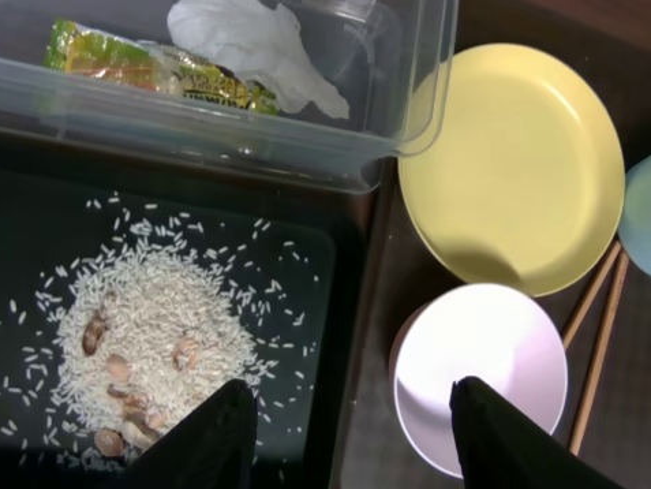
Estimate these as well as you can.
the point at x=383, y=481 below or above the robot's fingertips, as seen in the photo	Below.
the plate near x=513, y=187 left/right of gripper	Right.
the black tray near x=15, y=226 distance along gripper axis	17 centimetres.
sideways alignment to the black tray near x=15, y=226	20 centimetres left.
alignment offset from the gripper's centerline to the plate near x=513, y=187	13 centimetres right, 4 centimetres down.
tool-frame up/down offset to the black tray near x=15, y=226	3 centimetres down.
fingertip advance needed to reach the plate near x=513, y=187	25 centimetres.
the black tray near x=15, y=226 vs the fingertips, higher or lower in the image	Higher.
